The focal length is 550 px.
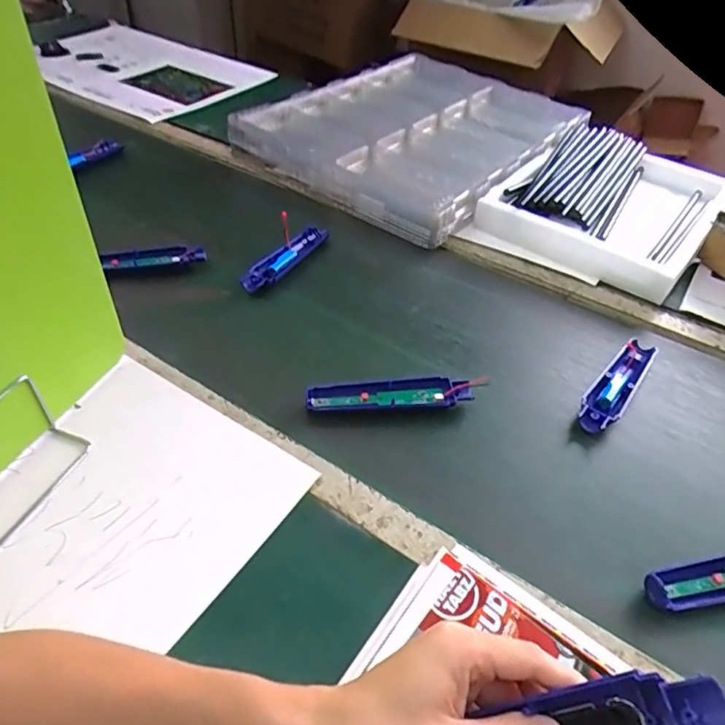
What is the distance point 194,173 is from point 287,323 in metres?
0.482

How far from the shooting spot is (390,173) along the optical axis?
34.40 inches

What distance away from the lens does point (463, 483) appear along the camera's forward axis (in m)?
0.537

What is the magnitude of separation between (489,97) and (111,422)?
101.7 centimetres

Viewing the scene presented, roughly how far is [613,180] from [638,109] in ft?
4.472

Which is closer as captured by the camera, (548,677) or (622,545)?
(548,677)

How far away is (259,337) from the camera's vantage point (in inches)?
25.76

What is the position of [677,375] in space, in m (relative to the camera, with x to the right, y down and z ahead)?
(0.362, 0.015, 0.634)

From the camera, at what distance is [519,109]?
3.719 ft

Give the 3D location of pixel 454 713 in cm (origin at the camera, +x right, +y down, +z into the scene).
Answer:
(4.5, 16.9, 26.7)

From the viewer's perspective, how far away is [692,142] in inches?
82.09

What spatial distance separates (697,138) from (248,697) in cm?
243.5

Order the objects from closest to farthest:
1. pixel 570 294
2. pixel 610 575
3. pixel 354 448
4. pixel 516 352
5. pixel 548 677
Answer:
pixel 548 677 → pixel 610 575 → pixel 354 448 → pixel 516 352 → pixel 570 294

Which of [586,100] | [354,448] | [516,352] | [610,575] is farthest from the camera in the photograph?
[586,100]

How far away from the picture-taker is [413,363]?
63.6cm

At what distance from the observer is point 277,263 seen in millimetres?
719

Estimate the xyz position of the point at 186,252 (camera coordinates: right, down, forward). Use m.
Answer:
(-0.225, -0.140, 0.705)

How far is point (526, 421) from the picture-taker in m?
0.574

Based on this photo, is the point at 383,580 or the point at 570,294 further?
the point at 570,294

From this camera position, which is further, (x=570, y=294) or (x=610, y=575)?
(x=570, y=294)

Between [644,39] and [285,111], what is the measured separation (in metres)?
1.616

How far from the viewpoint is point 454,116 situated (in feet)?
3.496

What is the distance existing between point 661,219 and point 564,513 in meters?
0.558
